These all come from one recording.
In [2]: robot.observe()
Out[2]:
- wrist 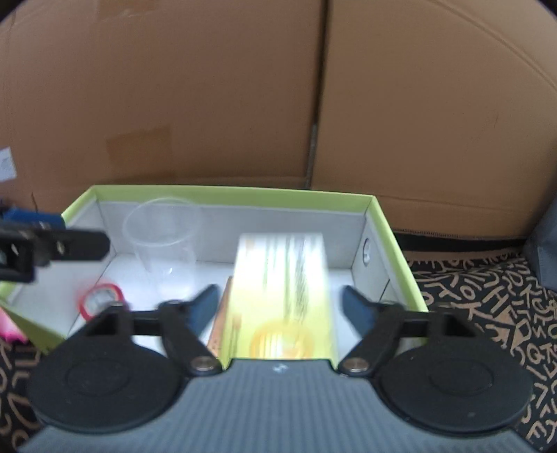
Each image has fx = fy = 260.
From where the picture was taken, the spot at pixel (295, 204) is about 20.0 centimetres away.
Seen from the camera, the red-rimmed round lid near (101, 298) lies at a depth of 19.2 centimetres.
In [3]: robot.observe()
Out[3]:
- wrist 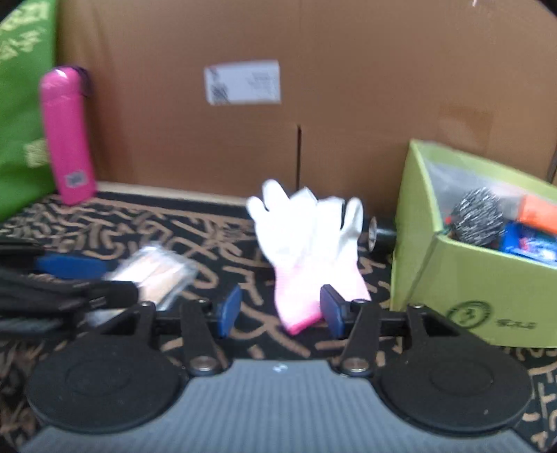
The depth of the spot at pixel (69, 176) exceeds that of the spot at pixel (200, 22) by 8.0 centimetres.
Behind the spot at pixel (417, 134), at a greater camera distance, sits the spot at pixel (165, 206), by 8.6 centimetres.
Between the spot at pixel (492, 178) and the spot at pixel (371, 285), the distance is 17.9 centimetres.
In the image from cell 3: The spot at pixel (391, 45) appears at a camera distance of 17.9 centimetres.
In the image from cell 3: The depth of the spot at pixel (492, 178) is 20.8 centimetres.
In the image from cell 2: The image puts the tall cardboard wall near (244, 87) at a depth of 17.6 centimetres.
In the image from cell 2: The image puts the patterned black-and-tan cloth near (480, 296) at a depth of 29.0 centimetres.
